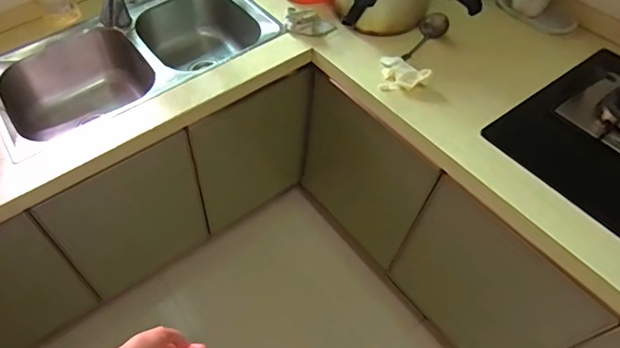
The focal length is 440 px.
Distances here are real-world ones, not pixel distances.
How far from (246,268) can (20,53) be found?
4.052 feet

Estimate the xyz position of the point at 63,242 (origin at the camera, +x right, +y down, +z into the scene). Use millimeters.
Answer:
(-750, 212, 1255)

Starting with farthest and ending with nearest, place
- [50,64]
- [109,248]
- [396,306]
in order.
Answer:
[396,306]
[109,248]
[50,64]

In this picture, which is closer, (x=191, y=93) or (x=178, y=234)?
(x=191, y=93)

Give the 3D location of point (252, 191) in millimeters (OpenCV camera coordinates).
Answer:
(-218, 64, 1620)

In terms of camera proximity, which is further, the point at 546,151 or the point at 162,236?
the point at 162,236

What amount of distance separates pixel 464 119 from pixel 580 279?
372 mm

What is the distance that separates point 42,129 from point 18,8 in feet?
1.088

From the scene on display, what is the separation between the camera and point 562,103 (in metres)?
1.057

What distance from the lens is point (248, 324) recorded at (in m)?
1.881

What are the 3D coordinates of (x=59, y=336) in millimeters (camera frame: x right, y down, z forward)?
(-829, 539, 1370)

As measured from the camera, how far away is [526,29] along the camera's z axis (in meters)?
1.211

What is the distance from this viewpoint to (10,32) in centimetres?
107.9

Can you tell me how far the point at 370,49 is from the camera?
3.784 ft

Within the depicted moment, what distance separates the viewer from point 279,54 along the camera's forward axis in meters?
1.098

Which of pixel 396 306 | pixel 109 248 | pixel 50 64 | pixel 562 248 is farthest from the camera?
pixel 396 306

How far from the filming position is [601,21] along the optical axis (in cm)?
118.0

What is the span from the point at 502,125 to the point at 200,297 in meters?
1.359

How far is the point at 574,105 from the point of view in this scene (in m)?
1.048

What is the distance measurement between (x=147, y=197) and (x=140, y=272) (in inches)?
13.40

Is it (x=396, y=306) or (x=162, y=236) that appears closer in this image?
(x=162, y=236)

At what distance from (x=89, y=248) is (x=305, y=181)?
2.896 ft

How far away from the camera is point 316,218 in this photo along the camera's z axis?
1.890m
